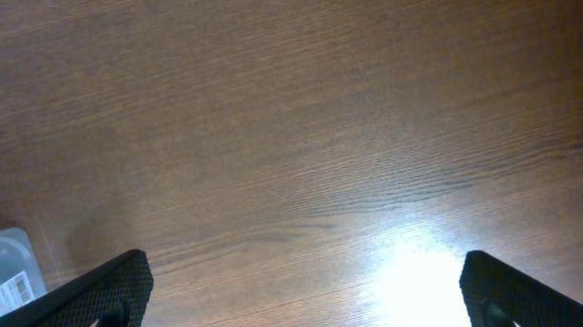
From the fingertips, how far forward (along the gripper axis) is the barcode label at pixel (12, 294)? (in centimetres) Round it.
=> The along-axis distance from the fingertips to the barcode label at pixel (12, 294) works out to 14 cm.
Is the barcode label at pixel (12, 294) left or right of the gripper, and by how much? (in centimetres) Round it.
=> The arm's lateral step to align the jaws with the barcode label at pixel (12, 294) is 27 cm left.
